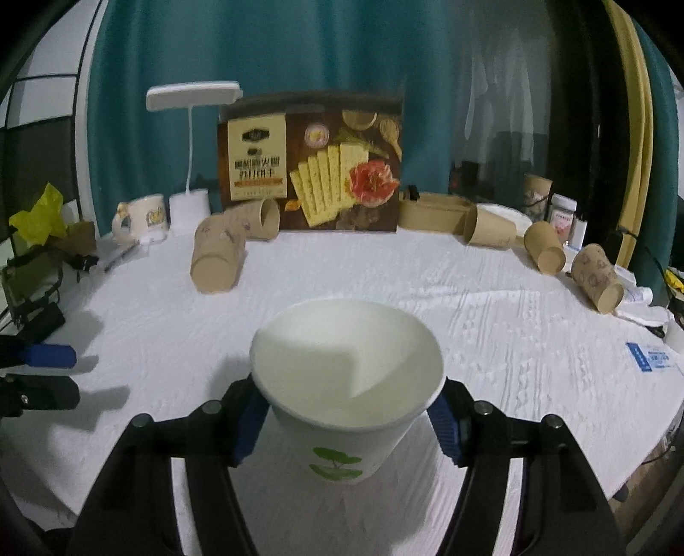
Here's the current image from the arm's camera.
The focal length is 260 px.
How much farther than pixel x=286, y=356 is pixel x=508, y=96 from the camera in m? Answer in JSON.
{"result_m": 0.70}
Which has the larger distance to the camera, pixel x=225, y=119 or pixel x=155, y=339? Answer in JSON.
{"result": "pixel x=225, y=119"}
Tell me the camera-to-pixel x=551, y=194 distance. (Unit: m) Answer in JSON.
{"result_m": 0.46}
